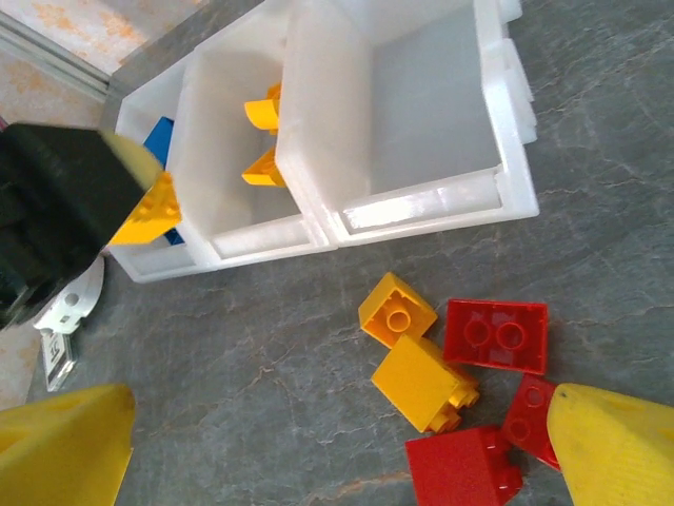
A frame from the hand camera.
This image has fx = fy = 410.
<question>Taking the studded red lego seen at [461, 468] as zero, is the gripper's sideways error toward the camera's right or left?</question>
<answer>left</answer>
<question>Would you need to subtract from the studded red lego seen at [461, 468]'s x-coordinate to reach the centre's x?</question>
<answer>yes</answer>
